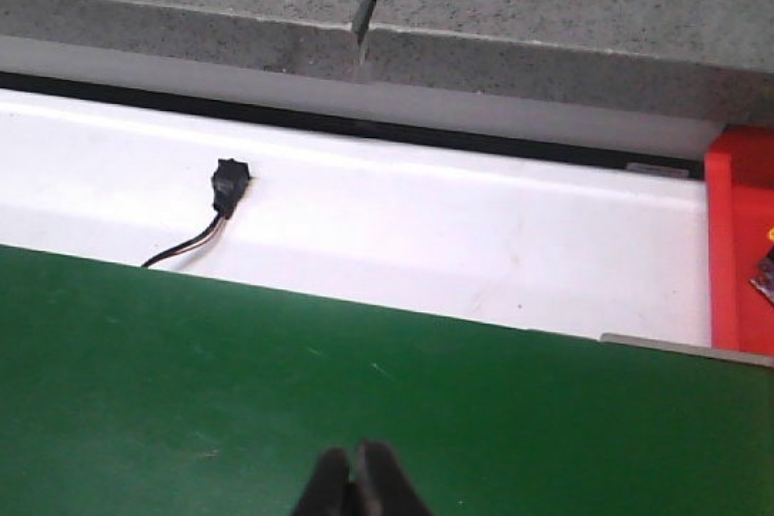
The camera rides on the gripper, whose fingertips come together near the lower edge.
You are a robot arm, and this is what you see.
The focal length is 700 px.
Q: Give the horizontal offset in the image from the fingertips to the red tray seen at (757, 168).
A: right by 0.242 m
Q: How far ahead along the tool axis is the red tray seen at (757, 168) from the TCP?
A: 0.335 m
